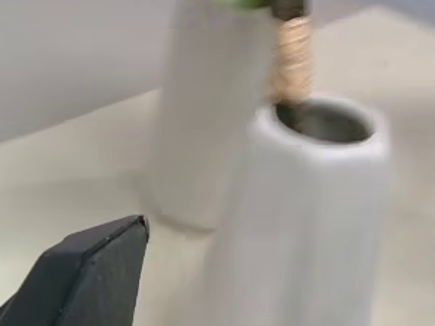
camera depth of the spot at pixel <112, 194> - 36.4 cm.
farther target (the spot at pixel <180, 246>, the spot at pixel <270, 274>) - The spot at pixel <180, 246>.
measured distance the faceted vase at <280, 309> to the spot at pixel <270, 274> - 1.2 cm.
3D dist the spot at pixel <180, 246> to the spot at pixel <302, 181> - 18.3 cm.
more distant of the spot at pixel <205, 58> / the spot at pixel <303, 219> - The spot at pixel <205, 58>.
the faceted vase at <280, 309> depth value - 17.0 cm.
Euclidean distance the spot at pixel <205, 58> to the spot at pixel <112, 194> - 12.0 cm.
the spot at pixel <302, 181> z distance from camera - 15.6 cm.
